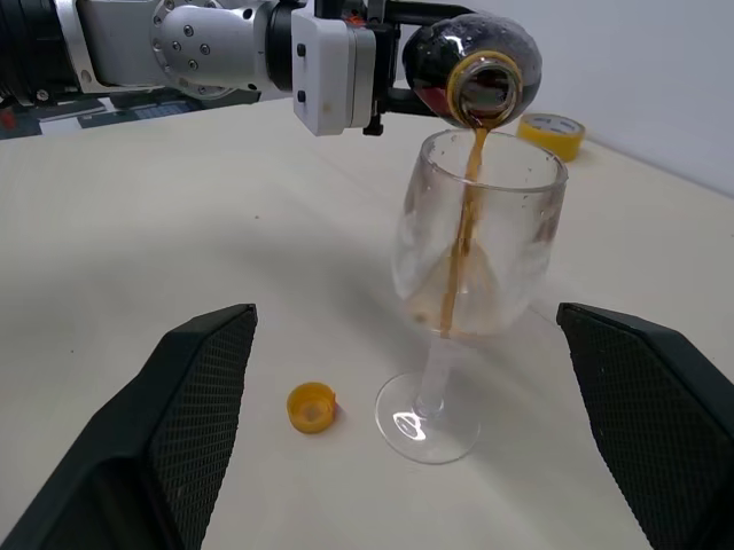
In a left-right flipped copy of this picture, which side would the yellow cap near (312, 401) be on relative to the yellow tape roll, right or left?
right
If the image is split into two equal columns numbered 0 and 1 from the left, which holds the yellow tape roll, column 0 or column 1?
column 1
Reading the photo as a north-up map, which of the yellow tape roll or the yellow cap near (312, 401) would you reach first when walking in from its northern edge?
the yellow tape roll
